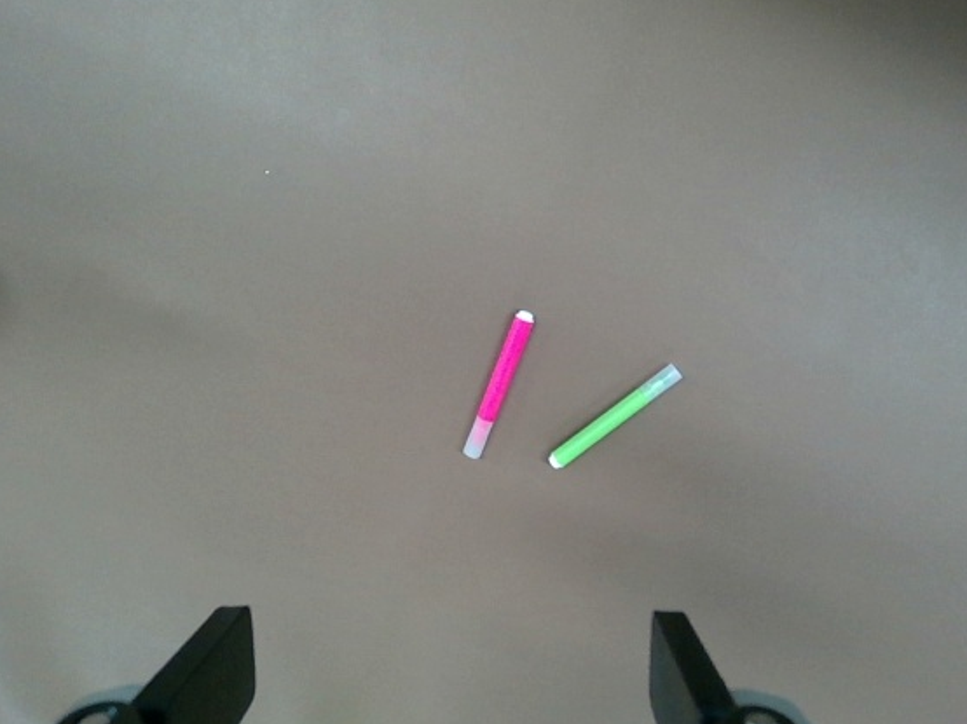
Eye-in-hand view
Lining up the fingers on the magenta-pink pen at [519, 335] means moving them 0.026m to the right and 0.051m up.
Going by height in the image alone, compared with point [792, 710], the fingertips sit higher.
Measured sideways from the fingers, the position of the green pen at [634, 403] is 0.122m to the right.
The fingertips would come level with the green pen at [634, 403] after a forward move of 0.402m.
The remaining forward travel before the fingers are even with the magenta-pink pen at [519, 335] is 0.396m.
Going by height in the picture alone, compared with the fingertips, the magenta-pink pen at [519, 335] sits higher.
